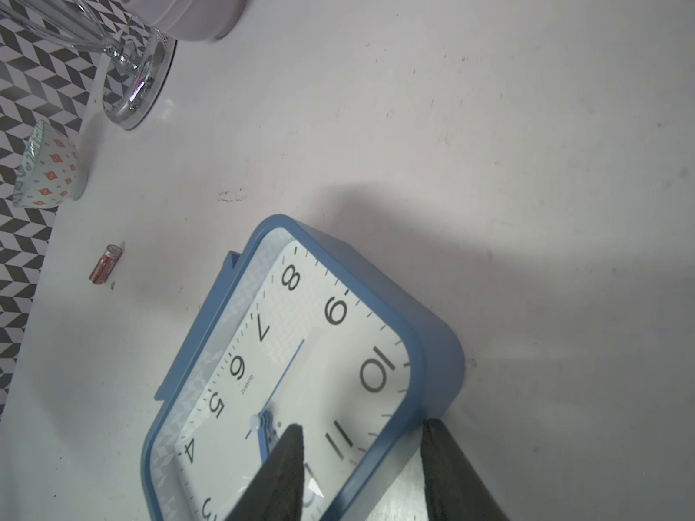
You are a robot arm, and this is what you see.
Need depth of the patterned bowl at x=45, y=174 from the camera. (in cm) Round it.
about 36 centimeters
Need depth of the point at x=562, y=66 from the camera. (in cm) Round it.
about 12 centimeters
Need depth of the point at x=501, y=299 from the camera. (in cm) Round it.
about 11 centimeters
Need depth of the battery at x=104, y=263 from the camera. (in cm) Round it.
about 29 centimeters
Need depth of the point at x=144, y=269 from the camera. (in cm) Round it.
about 25 centimeters
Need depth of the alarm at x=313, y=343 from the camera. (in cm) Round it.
about 12 centimeters
